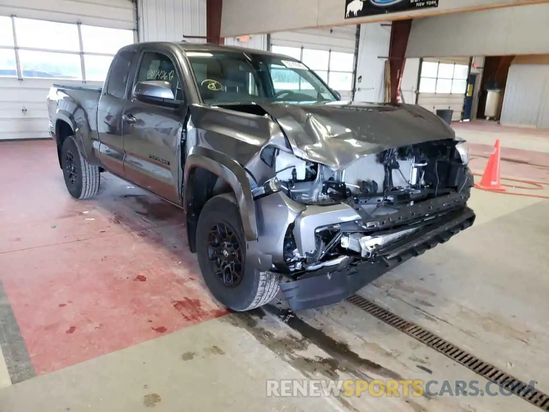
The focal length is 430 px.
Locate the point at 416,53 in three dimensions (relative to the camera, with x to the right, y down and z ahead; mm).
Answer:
(5160, -5549, 15430)

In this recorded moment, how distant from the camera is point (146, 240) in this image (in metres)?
4.07

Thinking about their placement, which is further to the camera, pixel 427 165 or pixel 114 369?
pixel 427 165

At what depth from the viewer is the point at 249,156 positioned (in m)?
2.37

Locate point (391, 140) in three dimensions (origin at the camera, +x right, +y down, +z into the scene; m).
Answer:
(0.70, -0.39, 2.54)

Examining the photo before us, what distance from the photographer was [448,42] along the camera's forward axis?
14.4m

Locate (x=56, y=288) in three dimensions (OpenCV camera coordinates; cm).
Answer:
(-158, 60, 309)

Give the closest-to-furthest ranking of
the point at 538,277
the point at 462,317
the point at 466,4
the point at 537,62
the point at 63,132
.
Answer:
the point at 462,317 < the point at 538,277 < the point at 63,132 < the point at 466,4 < the point at 537,62

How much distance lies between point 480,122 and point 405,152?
2039 centimetres

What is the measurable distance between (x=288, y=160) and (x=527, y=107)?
20556 mm

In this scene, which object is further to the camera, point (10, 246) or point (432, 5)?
point (432, 5)

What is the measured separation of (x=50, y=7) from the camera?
9.94 metres

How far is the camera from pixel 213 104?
310 centimetres

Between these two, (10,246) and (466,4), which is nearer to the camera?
(10,246)

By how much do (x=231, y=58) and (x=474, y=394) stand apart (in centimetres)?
297

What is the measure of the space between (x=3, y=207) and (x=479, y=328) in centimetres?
505

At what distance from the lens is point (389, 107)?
3.07 metres

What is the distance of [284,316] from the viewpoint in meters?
2.83

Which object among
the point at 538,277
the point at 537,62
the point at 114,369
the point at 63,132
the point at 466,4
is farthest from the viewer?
the point at 537,62

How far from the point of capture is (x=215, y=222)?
272 cm

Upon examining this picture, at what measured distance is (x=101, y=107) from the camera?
13.8 feet

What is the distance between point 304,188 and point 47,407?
167 cm

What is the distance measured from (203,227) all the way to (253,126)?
83 cm
